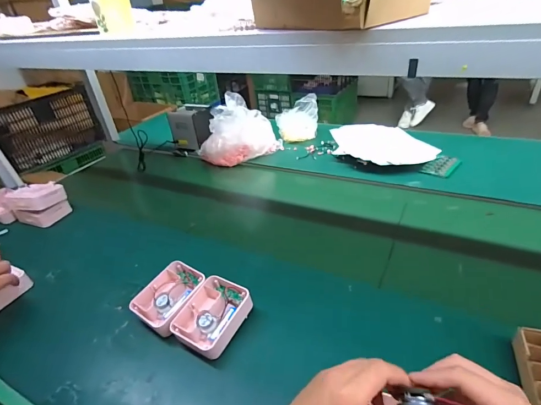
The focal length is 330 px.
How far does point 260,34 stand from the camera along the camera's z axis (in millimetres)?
546

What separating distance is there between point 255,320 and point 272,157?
70.6cm

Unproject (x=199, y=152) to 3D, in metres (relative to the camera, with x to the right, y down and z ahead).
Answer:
(-0.272, -0.191, 1.285)

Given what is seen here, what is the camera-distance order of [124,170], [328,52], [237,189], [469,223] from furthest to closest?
1. [124,170]
2. [237,189]
3. [469,223]
4. [328,52]

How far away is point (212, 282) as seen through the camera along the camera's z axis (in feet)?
2.085

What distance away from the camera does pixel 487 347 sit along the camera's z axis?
0.524 m

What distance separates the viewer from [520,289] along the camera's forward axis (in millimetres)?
638

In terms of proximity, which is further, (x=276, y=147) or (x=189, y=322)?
(x=276, y=147)

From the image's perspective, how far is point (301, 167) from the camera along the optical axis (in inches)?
44.41

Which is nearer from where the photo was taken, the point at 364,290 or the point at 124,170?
the point at 364,290

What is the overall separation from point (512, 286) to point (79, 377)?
0.824 m

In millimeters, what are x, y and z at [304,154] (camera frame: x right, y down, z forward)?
(122, -167, 1167)

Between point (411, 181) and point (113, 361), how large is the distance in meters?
0.849

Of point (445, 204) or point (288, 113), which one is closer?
point (445, 204)

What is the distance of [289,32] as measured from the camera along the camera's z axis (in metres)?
0.517

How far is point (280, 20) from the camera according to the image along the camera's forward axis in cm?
50.0

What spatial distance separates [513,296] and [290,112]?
92.2 centimetres

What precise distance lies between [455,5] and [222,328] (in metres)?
0.749

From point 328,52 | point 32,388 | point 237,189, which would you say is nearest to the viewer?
point 328,52

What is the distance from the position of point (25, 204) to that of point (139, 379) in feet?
2.176

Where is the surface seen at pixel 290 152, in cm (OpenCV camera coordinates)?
(7.4, -18.0, 120.1)

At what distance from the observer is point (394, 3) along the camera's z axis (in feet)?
1.405

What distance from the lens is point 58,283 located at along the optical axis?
75.9 centimetres
